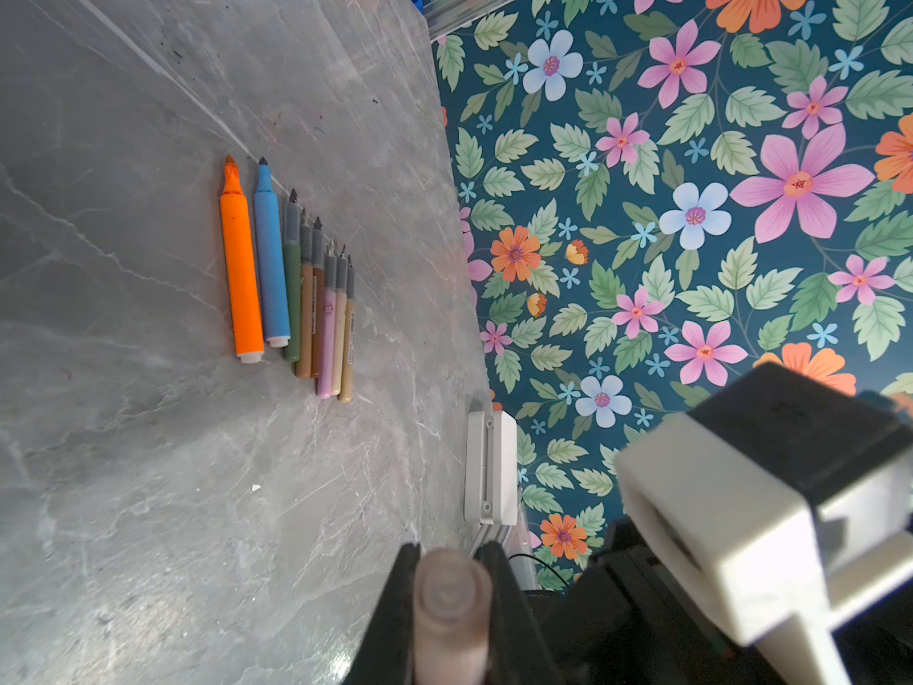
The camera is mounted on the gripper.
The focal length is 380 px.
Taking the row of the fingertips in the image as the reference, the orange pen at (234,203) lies above it.
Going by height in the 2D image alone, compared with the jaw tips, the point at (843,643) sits lower.
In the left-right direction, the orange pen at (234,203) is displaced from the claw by 134 mm left.
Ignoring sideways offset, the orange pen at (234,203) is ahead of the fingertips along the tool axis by 191 mm.
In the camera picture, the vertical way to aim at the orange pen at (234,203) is up.
